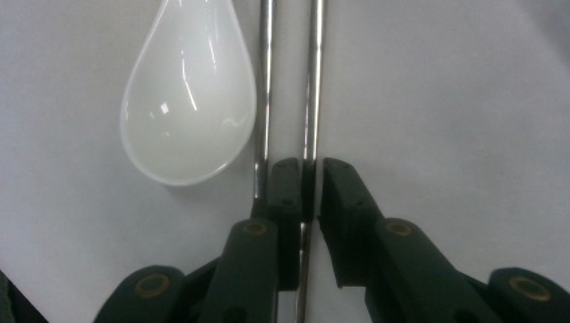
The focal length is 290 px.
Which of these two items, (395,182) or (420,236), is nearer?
(420,236)

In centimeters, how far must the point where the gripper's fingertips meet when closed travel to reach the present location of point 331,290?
4.5

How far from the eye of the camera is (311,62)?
0.107 m

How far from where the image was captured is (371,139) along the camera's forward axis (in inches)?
4.30

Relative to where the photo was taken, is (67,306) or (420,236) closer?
(420,236)

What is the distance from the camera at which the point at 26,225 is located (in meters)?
0.113

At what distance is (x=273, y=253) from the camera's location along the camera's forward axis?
6.0 centimetres

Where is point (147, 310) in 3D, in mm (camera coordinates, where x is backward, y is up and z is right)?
(-50, -26, -24)

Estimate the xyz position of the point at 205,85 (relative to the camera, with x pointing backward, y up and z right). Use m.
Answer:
(-0.096, 0.025, -0.026)

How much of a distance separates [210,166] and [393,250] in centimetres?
5.7

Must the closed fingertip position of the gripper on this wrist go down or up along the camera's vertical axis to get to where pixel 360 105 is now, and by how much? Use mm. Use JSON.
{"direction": "up", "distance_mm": 27}

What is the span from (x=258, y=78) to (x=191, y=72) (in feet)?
0.079

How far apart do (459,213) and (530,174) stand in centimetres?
3.0

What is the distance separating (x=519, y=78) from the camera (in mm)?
106

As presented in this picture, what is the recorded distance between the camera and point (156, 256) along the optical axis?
11.5 centimetres

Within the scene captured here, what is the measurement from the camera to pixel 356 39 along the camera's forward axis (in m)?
0.106

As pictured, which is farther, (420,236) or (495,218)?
(495,218)

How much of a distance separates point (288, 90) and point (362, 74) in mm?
28

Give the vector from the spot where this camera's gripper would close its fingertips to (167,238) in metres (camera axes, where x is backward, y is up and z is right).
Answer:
(-0.001, -0.024, -0.055)

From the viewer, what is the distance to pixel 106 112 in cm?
10.9

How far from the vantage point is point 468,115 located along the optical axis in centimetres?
10.8

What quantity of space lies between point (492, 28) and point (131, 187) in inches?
5.76

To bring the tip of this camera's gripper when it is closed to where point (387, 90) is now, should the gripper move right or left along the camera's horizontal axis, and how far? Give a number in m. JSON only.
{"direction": "right", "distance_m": 0.029}

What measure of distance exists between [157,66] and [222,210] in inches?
2.20

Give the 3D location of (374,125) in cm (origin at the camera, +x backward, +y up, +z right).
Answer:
(-10.9, 1.3, 3.3)
